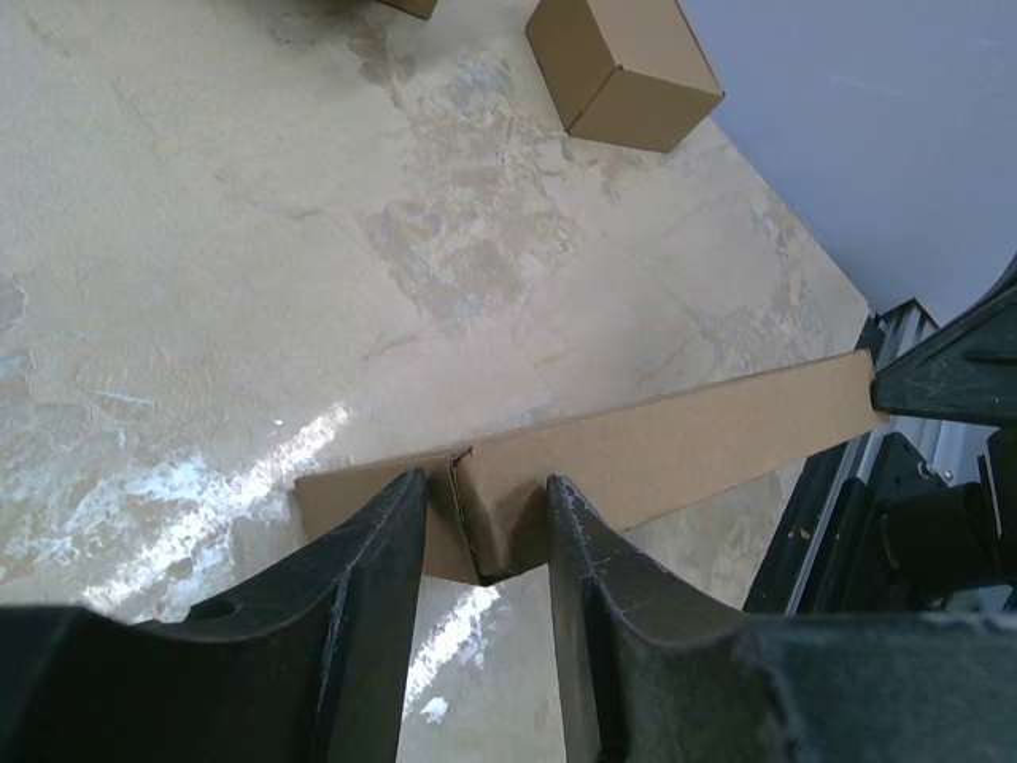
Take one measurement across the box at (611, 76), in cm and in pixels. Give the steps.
Actual size ≈ 12.5 cm
Edges: (545, 76), (714, 76)
Apparent size = 714 − 545 = 169 px
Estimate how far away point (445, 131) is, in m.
0.380
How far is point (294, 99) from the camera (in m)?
0.331
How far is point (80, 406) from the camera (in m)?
0.224
